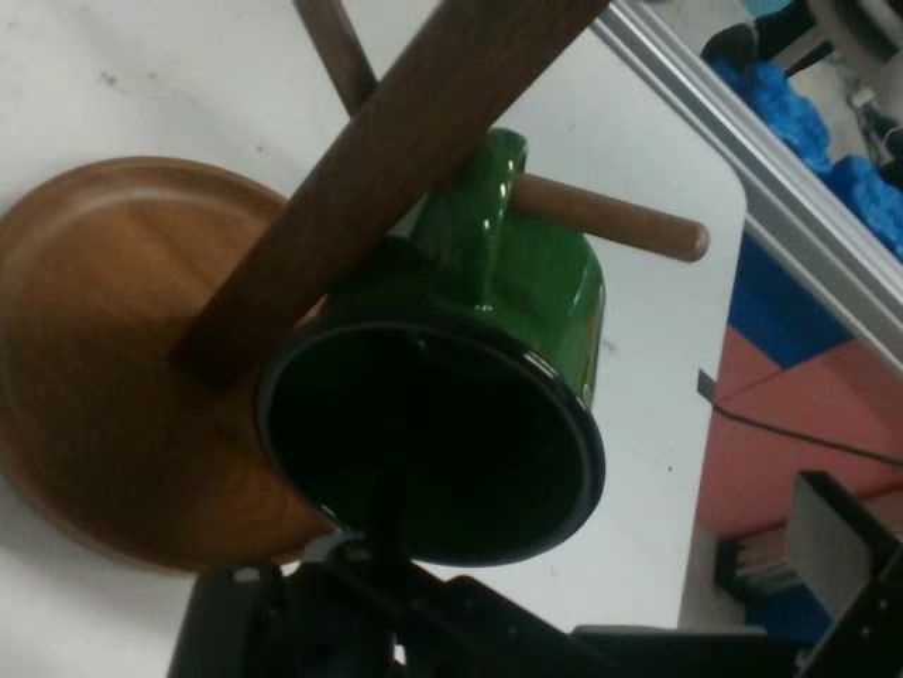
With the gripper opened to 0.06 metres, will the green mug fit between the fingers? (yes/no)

no

